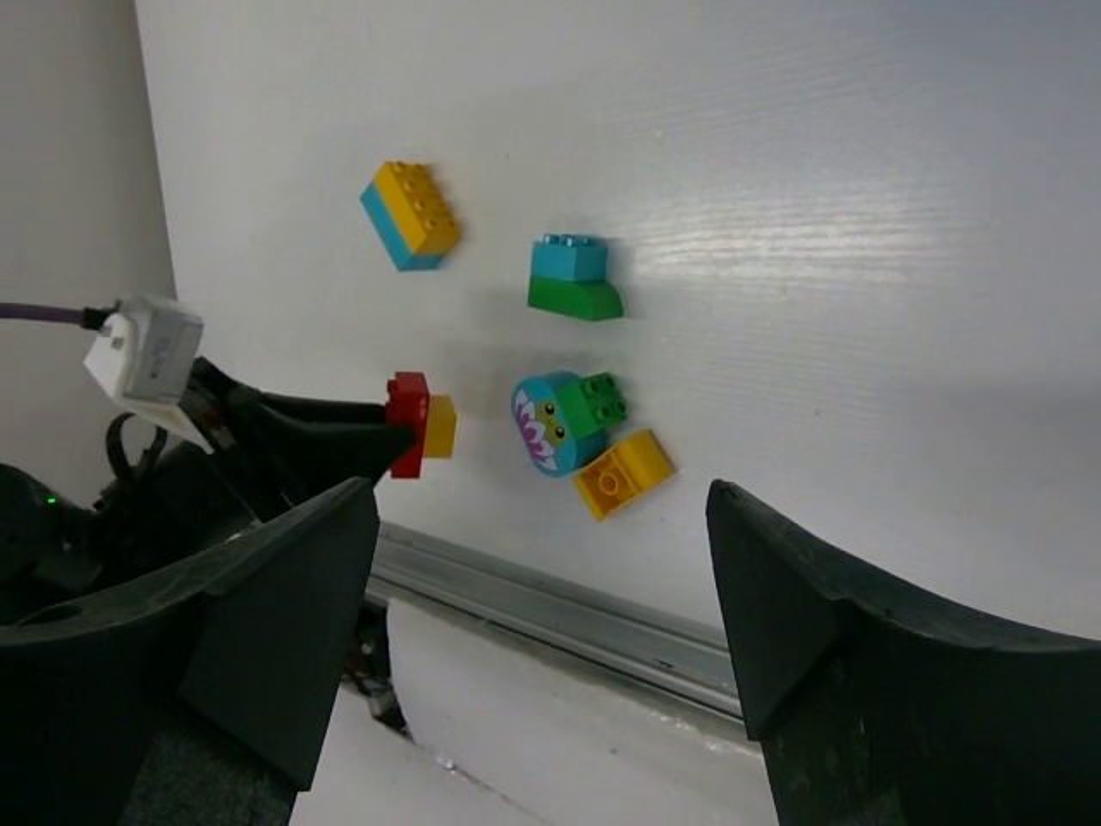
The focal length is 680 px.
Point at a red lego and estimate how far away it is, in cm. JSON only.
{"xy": [406, 405], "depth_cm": 42.3}
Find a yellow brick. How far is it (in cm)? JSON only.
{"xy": [406, 188], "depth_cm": 44.7}
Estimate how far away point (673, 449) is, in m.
0.392
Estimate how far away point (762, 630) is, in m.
0.108
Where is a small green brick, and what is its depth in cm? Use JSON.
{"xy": [590, 403], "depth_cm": 38.9}
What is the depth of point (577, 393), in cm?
38.9
